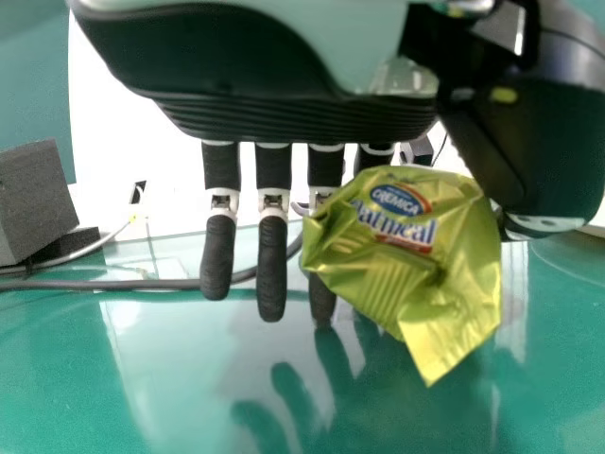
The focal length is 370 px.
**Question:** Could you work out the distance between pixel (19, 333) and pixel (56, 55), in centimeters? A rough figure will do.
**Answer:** 63 cm

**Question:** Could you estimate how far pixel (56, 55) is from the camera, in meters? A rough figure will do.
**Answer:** 0.54 m

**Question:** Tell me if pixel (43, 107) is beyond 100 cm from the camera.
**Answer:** No

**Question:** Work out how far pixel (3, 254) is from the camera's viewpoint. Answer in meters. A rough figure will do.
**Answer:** 0.26 m

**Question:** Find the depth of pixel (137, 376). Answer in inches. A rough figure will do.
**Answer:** 5 in

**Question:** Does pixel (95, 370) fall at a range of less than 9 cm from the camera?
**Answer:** No

